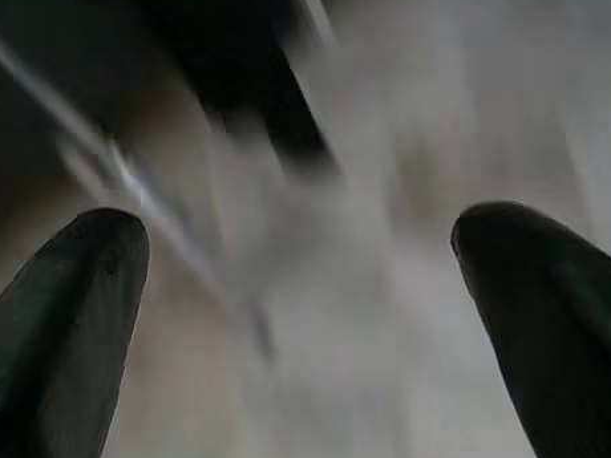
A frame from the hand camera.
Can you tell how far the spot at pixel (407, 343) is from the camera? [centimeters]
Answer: Maybe 80.4 cm.
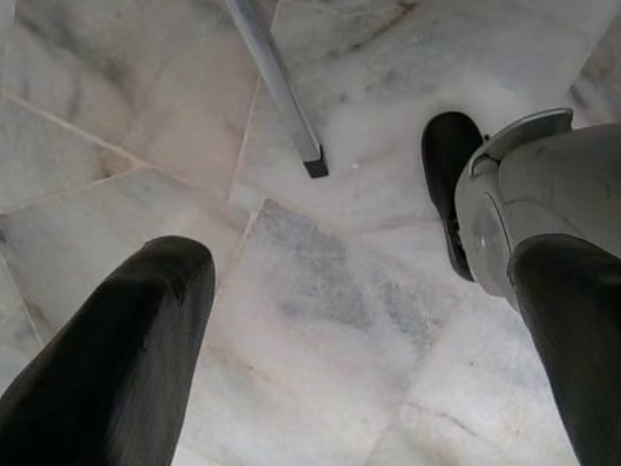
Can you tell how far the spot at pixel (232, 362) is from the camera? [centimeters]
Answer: Maybe 65.9 cm.
